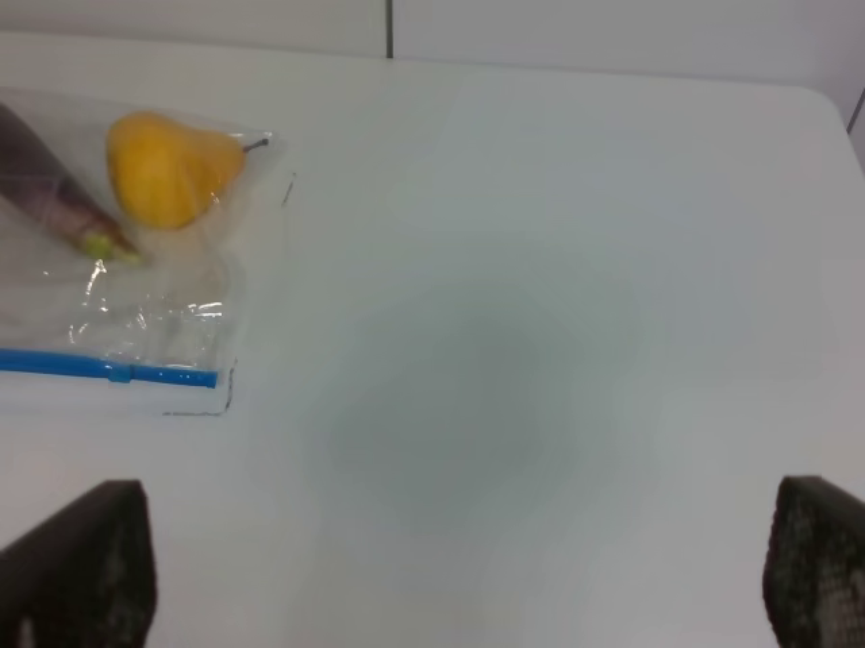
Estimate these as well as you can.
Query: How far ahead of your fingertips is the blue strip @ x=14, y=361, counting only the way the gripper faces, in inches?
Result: That'd be 12.7in.
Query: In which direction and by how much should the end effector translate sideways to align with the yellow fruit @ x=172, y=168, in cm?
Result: For the yellow fruit @ x=172, y=168: 14.9cm to the left.
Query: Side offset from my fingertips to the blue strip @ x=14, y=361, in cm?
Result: 22.4cm to the left, roughly.
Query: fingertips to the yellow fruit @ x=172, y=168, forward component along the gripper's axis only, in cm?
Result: Approximately 40.3cm.
